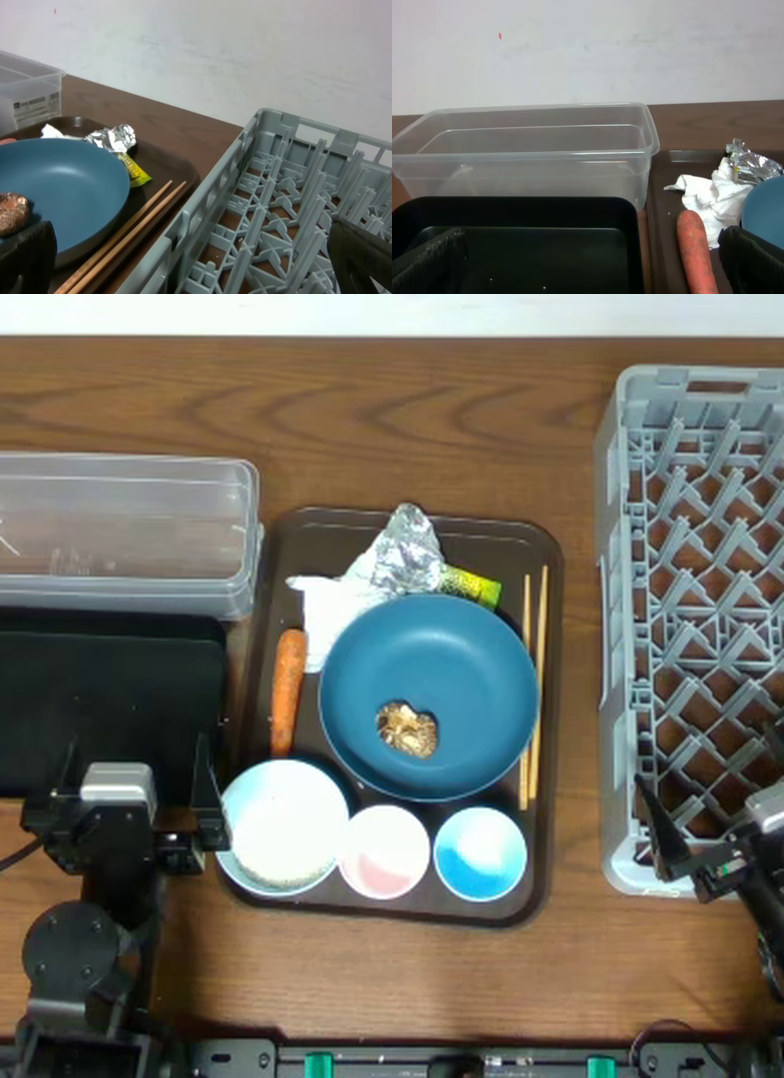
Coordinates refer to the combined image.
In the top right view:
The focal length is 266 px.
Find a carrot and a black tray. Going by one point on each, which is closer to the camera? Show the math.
Carrot: pixel (693, 249), depth ≈ 24.9 cm
Black tray: pixel (519, 236), depth ≈ 30.3 cm
Depths: 24.9 < 30.3
Closer to the camera: carrot
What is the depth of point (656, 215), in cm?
31.6
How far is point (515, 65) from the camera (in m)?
0.574
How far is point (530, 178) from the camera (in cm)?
29.2
